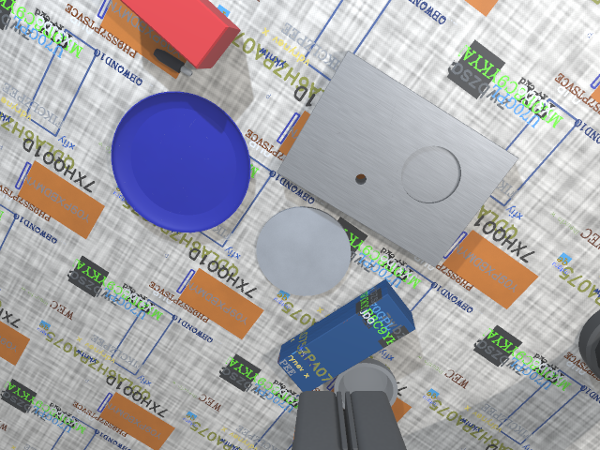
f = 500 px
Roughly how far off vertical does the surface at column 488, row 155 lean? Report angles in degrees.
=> 90 degrees.
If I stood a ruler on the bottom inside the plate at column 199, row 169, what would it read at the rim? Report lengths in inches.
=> 0.4 inches.
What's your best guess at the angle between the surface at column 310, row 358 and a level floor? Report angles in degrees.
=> 0 degrees.
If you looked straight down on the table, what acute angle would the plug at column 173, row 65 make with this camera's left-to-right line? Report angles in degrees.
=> 31 degrees.
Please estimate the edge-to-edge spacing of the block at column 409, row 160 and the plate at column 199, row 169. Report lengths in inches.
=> 1.0 inches.
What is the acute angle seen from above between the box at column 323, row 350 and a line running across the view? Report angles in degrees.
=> 38 degrees.
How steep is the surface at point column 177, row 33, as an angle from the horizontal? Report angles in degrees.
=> 0 degrees.
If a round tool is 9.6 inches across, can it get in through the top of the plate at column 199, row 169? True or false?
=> False.
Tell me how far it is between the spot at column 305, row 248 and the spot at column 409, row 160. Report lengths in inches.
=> 5.4 inches.
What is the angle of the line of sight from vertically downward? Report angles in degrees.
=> 19 degrees.
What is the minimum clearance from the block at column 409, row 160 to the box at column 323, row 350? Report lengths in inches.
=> 1.7 inches.
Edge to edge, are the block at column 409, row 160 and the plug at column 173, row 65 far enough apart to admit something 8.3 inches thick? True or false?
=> False.
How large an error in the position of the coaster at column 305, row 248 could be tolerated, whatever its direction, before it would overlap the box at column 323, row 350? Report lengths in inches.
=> 1.0 inches.
